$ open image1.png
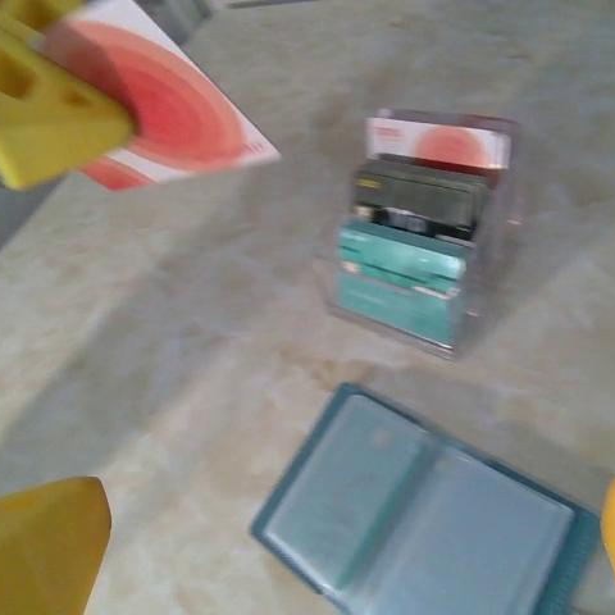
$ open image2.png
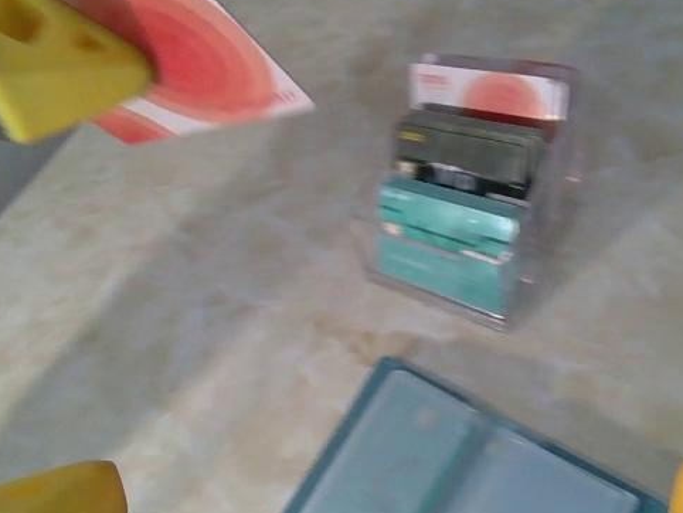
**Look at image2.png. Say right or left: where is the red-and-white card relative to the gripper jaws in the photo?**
left

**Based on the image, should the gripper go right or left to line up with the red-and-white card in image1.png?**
left

